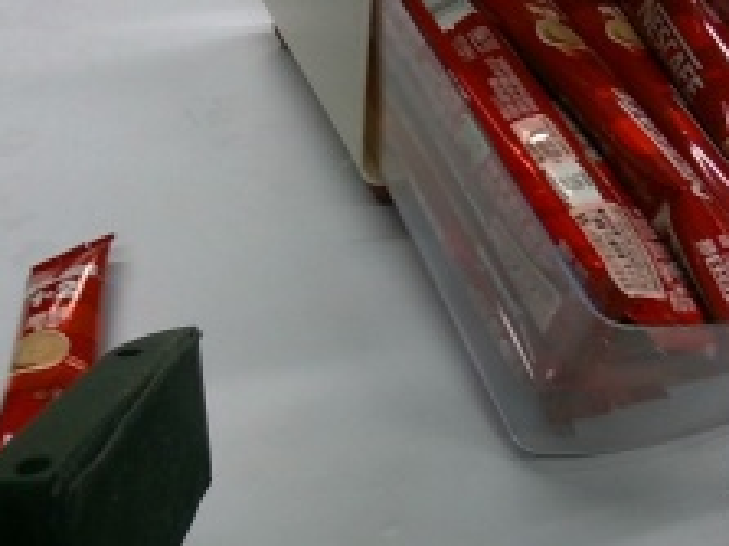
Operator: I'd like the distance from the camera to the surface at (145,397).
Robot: Looks like 3.2 inches.
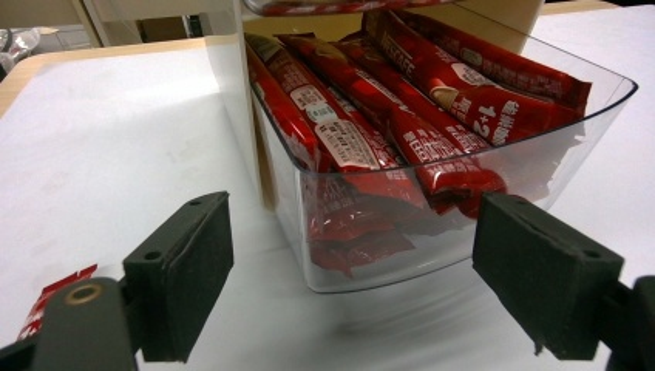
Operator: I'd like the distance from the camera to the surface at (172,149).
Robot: Looks like 8.5 inches.
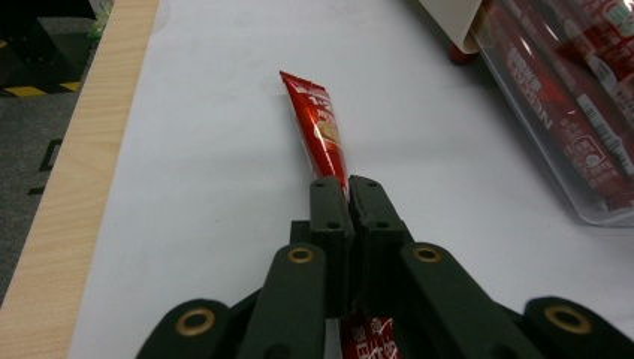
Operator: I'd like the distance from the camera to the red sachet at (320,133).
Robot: Looks like 5.0 inches.
